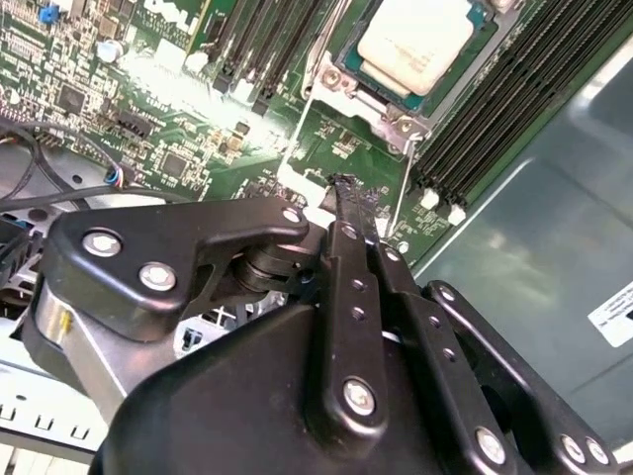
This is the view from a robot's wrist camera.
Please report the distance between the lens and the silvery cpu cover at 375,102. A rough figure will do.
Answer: 20 centimetres
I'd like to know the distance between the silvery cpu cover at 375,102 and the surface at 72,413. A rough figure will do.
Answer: 23 centimetres
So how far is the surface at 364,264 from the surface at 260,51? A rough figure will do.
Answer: 13 centimetres
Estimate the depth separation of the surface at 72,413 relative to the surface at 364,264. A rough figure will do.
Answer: 10 centimetres
